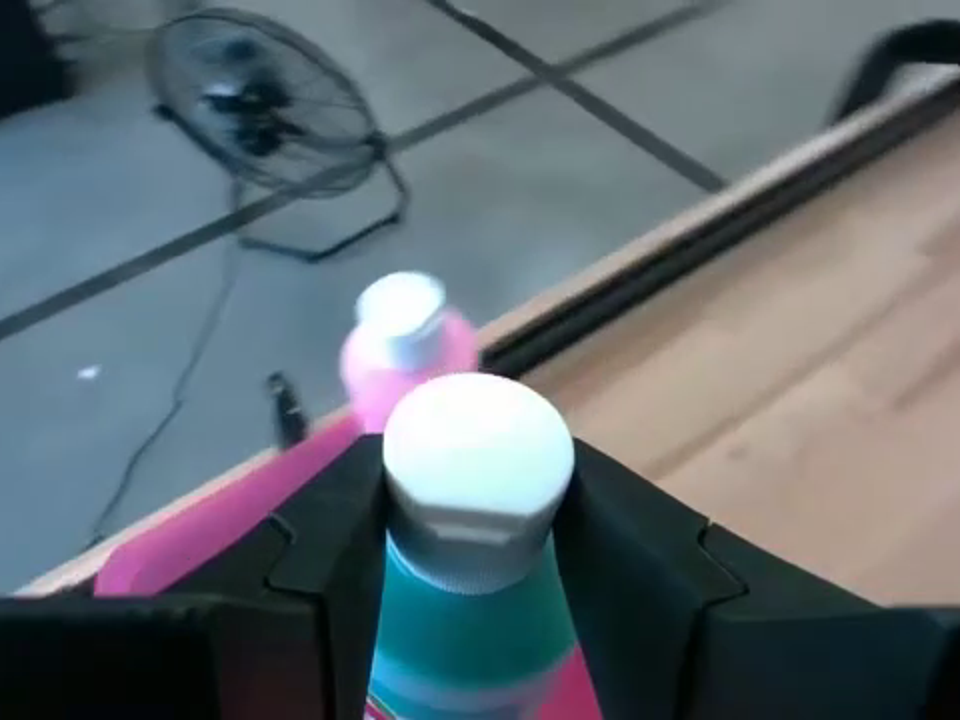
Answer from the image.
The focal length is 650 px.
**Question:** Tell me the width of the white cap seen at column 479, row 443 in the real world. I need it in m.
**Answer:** 0.025 metres

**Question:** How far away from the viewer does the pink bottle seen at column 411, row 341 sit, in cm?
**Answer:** 21.3 centimetres

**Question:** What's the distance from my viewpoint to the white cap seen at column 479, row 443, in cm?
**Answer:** 9.5 centimetres

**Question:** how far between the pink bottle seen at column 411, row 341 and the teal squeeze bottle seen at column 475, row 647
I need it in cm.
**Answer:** 12.3 centimetres

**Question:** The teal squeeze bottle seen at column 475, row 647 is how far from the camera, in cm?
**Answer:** 10.2 centimetres

